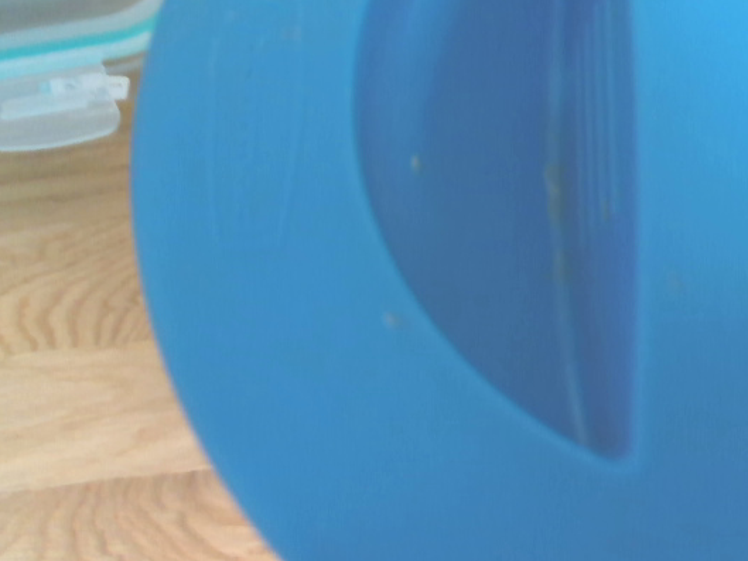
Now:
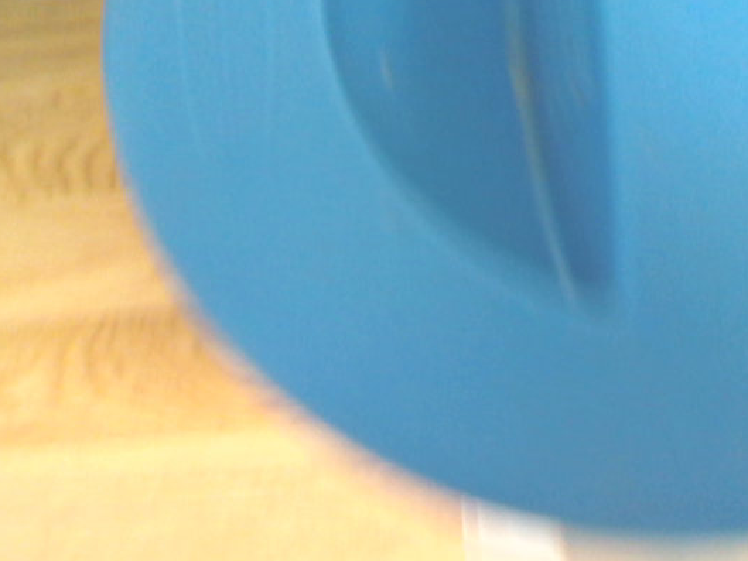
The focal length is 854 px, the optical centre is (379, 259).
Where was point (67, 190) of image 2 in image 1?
[52, 343]
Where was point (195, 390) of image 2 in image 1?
out of view
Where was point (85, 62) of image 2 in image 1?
[75, 208]
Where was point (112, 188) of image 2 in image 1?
[97, 344]
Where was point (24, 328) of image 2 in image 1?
[4, 500]
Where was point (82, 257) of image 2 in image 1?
[67, 420]
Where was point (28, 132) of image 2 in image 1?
[14, 283]
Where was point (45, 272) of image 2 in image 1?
[28, 436]
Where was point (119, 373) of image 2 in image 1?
[104, 550]
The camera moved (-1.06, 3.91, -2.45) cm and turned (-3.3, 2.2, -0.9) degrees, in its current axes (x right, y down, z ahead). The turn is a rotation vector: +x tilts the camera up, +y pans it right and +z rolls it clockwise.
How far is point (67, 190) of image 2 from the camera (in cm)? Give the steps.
Match in image 1: (52, 343)
Lens distortion: small
With the camera's turn undone = (52, 343) rotated by (3.3, -2.2, 0.9) degrees = (14, 289)
Parallax in y = 289 - 190 = 99 px
Pixels from centre = 289 - 259 = 30 px
Depth = (focal length * move down - pixels from centre * move ahead) / parallax = (854 * 3.91 - 30 * (-2.45)) / 99 = (3339.14 - (-73.5)) / 99 = 3412.64 / 99 = 34.5 cm
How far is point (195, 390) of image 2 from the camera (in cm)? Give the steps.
Match in image 1: out of view, so can't triangulate
Estimated depth ~ 32.8 cm
